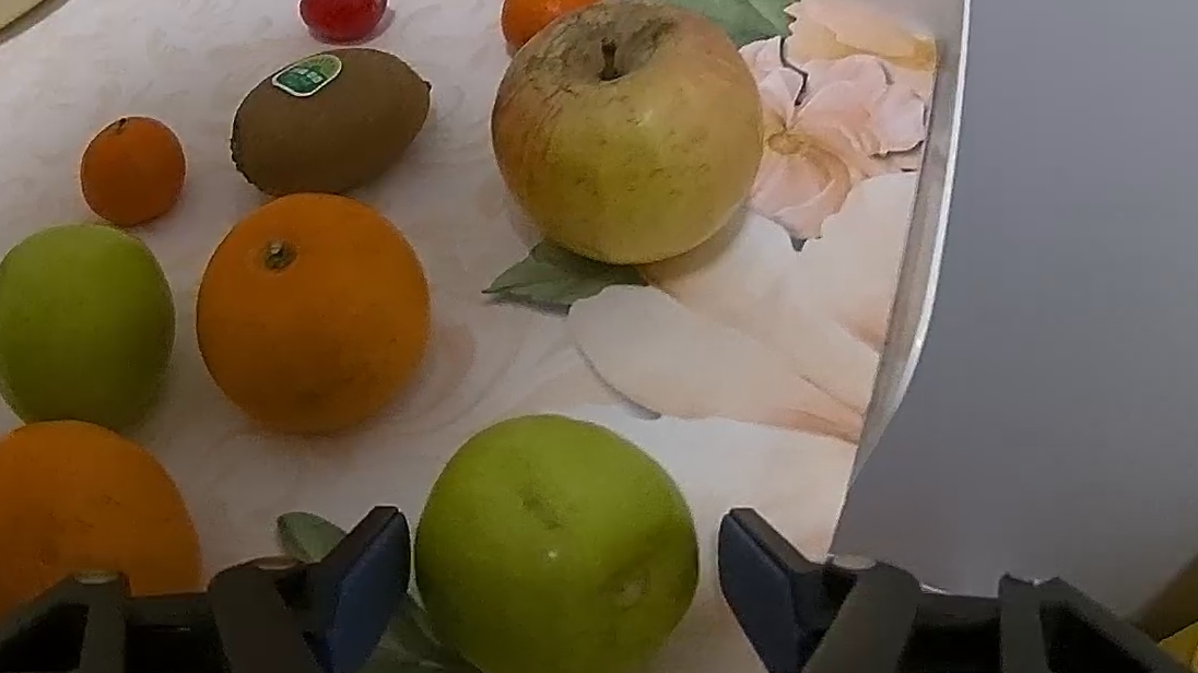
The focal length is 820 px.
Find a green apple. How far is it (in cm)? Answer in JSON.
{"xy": [556, 545], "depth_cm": 12.0}
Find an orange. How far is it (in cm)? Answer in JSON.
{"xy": [314, 314], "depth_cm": 17.2}
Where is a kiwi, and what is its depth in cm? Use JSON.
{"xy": [338, 116], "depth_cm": 22.7}
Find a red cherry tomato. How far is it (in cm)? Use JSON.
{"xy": [343, 2], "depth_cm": 29.1}
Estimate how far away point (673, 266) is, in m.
0.23
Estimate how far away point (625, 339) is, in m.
0.21
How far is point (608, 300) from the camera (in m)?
0.22
